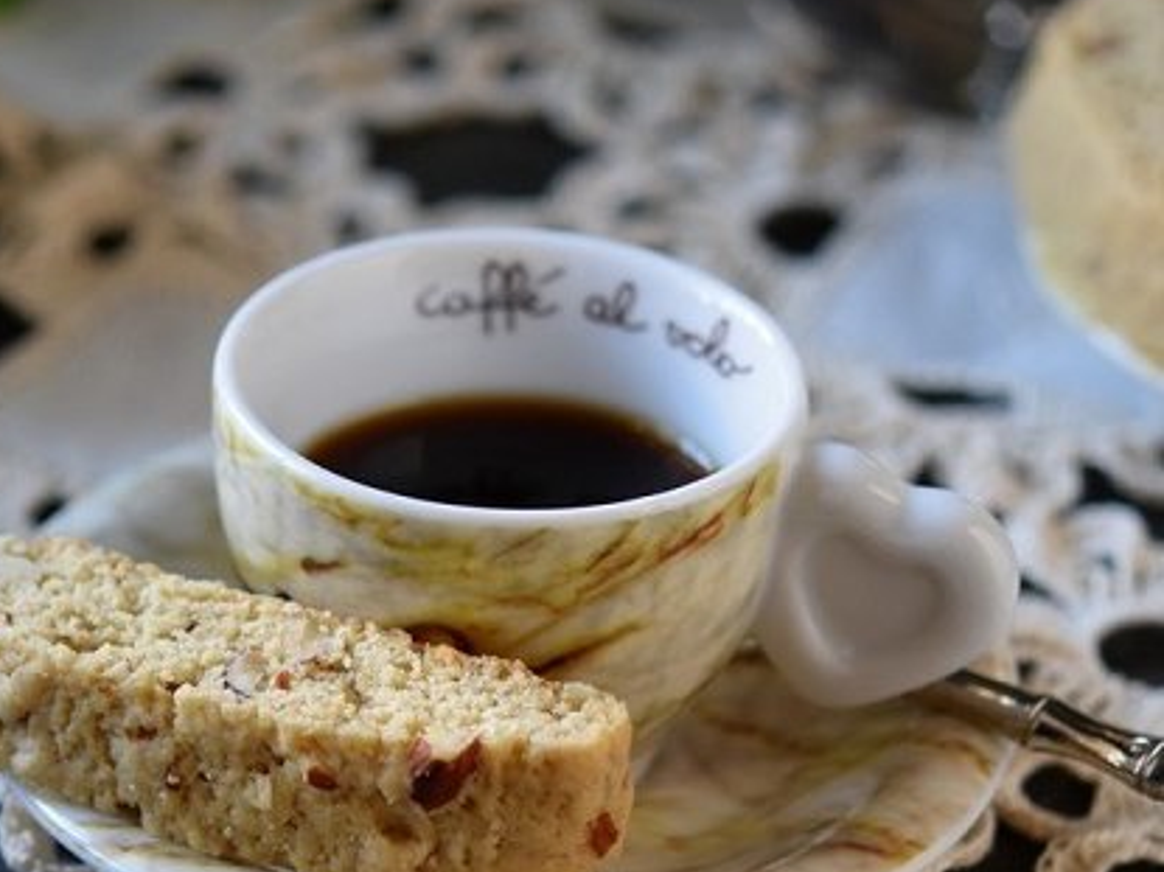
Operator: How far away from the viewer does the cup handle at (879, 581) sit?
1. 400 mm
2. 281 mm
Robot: 1.
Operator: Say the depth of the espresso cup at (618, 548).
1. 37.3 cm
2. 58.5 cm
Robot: 1.
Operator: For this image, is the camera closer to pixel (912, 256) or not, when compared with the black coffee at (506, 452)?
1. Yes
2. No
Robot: 2.
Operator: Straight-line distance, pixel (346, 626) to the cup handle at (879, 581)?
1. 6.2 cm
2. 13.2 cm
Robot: 1.
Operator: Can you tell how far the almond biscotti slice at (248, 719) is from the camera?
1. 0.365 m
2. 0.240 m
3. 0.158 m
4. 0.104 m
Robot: 1.
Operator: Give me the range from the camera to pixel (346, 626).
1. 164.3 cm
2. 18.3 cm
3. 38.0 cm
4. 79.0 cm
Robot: 3.
